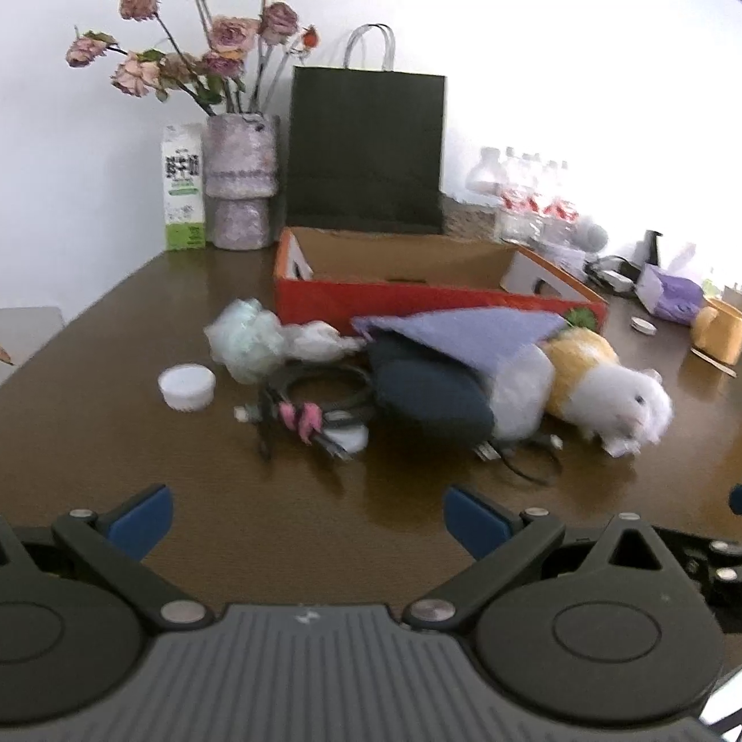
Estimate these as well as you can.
Would the test x < width / 2 evaluate to true for the white lid?

Yes.

If the arm on the image's right takes whichever of the two is further right, which does it take, the tissue pack or the white lid?

The tissue pack.

If the two objects switched spots, which would shift right in the camera's view, the dark pouch or the tissue pack?

The dark pouch.

